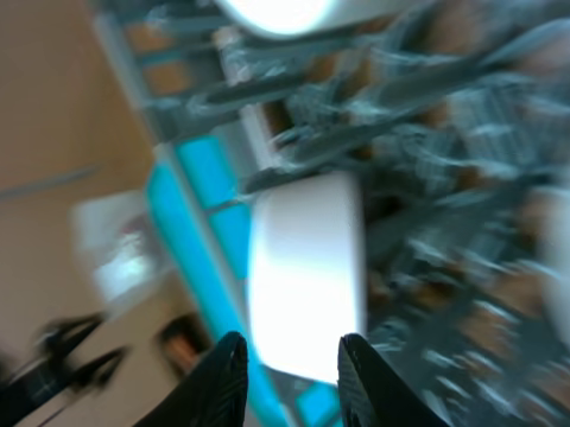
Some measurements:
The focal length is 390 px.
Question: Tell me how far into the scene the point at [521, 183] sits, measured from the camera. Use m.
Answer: Roughly 0.174 meters

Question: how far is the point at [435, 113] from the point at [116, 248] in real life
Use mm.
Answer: Roughly 635 millimeters

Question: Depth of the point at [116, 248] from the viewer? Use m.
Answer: Roughly 0.693 meters

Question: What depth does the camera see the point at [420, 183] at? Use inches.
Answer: Roughly 8.4 inches

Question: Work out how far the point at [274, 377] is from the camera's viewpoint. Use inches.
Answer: Roughly 9.9 inches

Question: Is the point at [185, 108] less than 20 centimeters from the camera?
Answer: No

